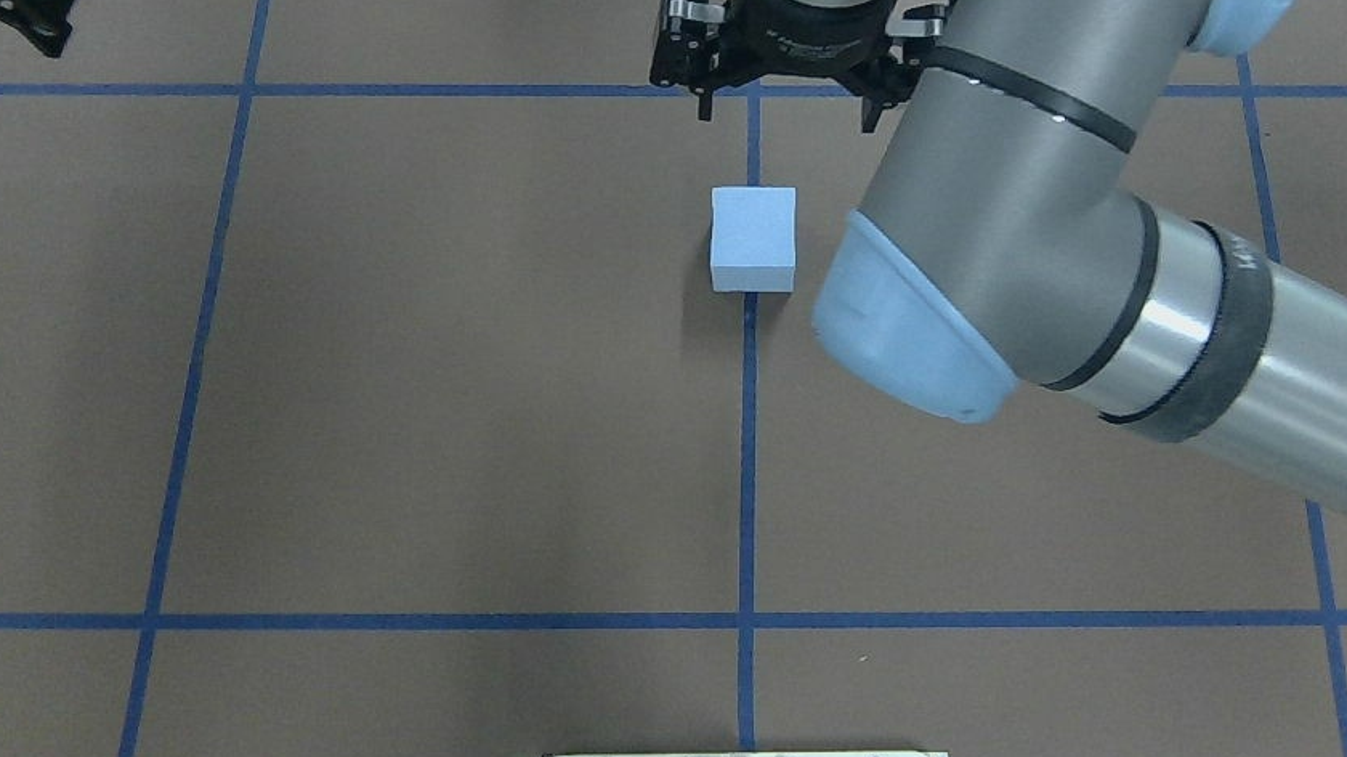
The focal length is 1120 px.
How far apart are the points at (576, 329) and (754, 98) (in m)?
0.232
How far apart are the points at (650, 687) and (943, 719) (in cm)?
19.4
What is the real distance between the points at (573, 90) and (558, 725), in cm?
46.5
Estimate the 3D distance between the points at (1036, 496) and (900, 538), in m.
0.101
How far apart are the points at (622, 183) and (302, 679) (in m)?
0.405
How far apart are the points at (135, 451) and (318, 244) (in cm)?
18.8
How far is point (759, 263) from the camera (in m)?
0.791
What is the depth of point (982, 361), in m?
0.362
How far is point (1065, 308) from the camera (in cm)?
36.3
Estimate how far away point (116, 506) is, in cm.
77.9
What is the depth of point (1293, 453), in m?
0.394
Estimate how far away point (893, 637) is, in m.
0.758
